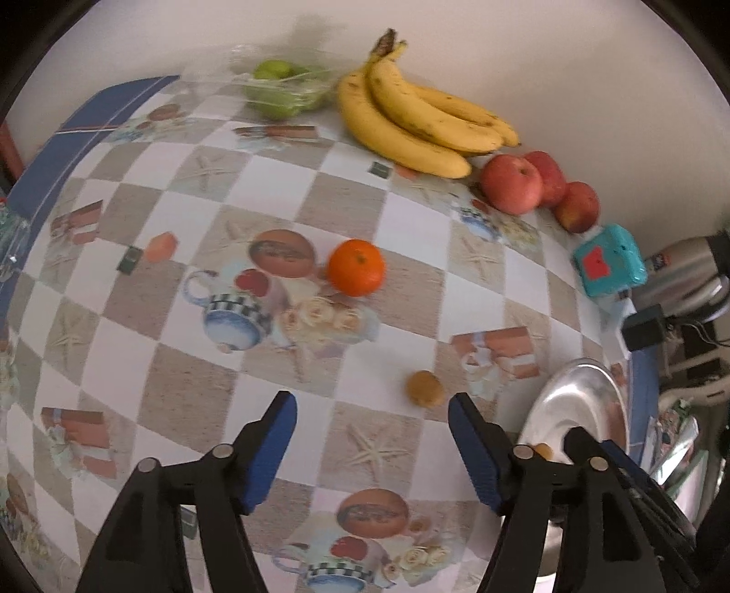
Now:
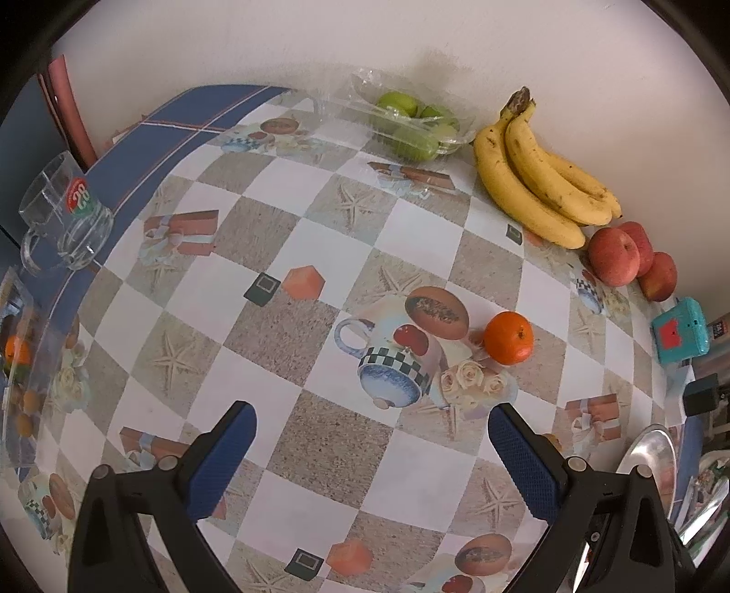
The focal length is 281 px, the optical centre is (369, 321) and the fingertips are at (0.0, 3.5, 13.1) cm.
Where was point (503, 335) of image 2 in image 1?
[343, 264]
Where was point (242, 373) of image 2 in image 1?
[115, 337]
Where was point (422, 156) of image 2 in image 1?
[283, 112]
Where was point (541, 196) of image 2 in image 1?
[409, 128]
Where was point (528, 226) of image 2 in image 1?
[398, 161]
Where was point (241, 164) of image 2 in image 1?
[123, 155]
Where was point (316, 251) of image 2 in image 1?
[174, 217]
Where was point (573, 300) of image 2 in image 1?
[455, 228]
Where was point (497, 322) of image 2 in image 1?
[338, 252]
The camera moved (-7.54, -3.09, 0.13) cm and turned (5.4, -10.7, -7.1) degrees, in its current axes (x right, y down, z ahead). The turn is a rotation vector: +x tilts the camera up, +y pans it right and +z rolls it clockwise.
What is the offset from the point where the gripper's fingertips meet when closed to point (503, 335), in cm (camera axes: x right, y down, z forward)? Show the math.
In image 1: (343, 264)
Lens distortion: too large to triangulate
Estimated depth ~ 18.3 cm
Right of the camera ~ 9.4 cm
Down from the camera ~ 1.0 cm
Offset = (right, down, depth) - fingertips = (9.4, 1.0, 18.3) - (0.0, 3.5, 13.1) = (9.4, -2.5, 5.2) cm
If I closed now, would that point be between the fingertips? no
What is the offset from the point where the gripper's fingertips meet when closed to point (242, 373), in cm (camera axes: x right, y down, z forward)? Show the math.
In image 1: (115, 337)
Lens distortion: too large to triangulate
Estimated depth ~ 17.8 cm
Right of the camera ~ -8.8 cm
Down from the camera ~ 3.6 cm
Offset = (right, down, depth) - fingertips = (-8.8, 3.6, 17.8) - (0.0, 3.5, 13.1) = (-8.8, 0.1, 4.7) cm
If I closed now, would that point be between the fingertips? no
